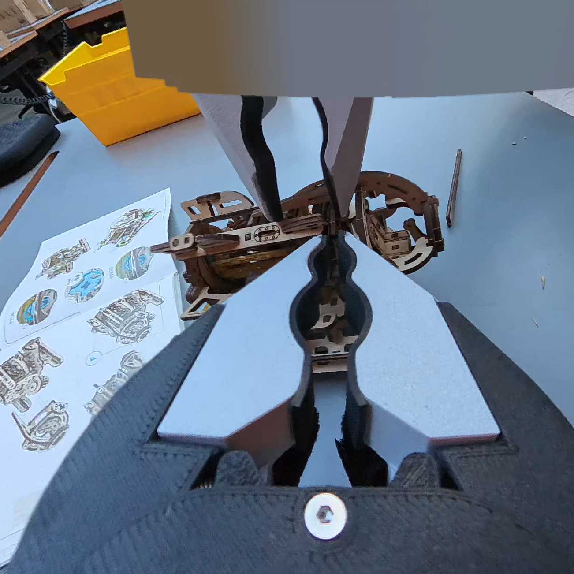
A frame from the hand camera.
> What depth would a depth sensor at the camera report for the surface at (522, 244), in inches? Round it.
8
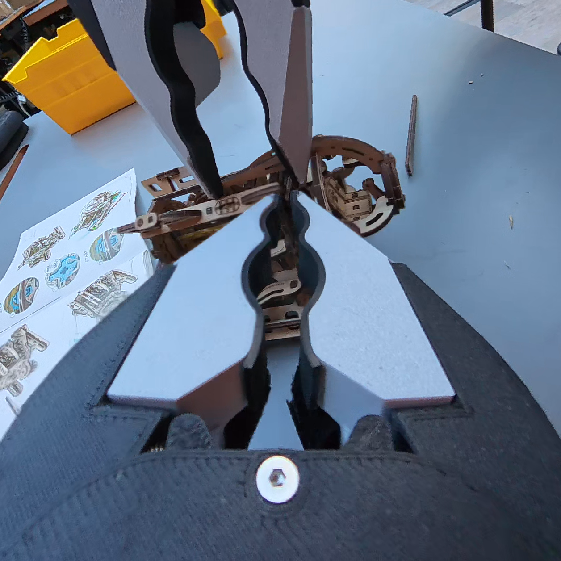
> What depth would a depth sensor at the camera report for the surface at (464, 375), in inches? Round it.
3
